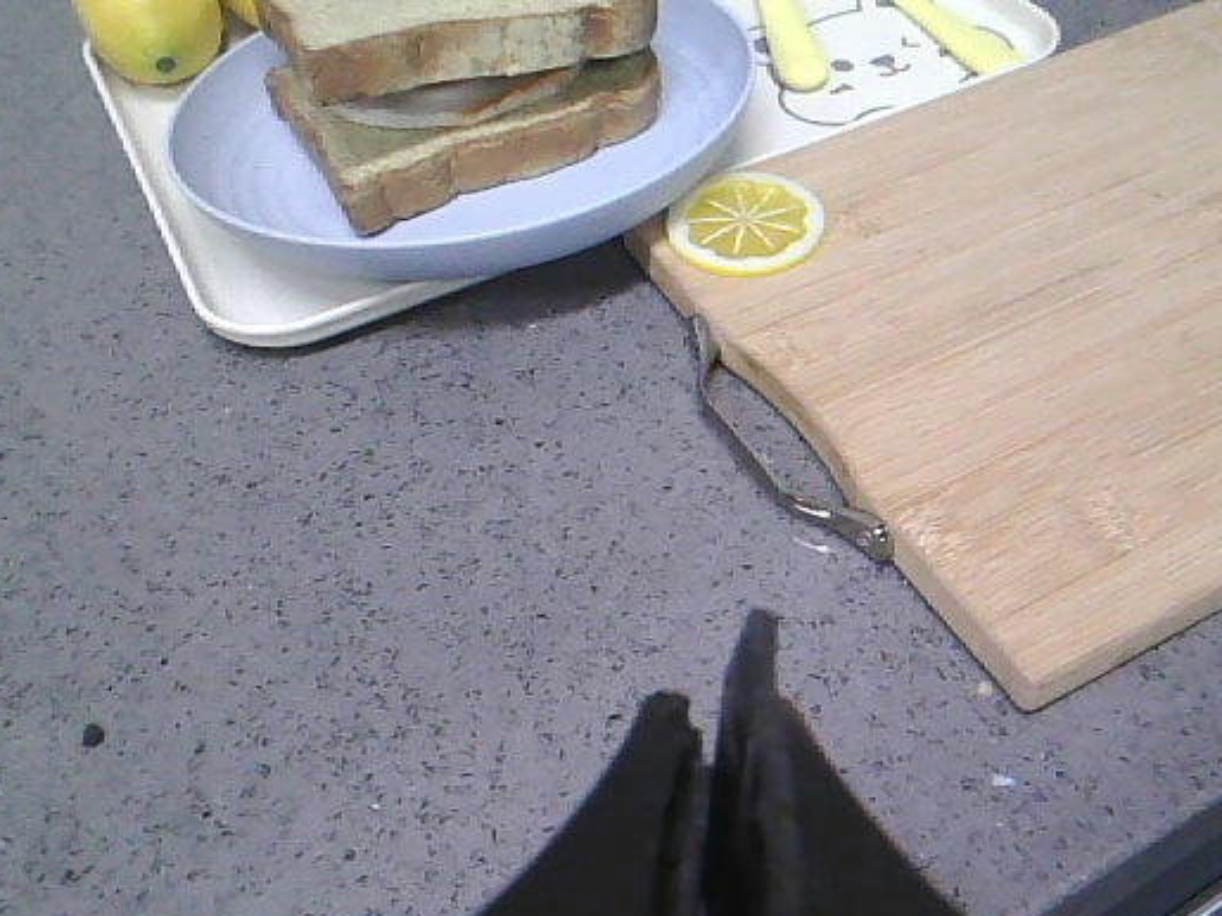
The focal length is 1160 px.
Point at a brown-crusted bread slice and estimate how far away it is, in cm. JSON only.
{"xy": [387, 176], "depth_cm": 41.9}
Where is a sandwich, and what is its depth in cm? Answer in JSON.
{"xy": [421, 105], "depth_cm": 42.9}
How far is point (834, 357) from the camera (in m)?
0.376
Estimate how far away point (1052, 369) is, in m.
0.370
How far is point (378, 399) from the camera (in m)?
0.395
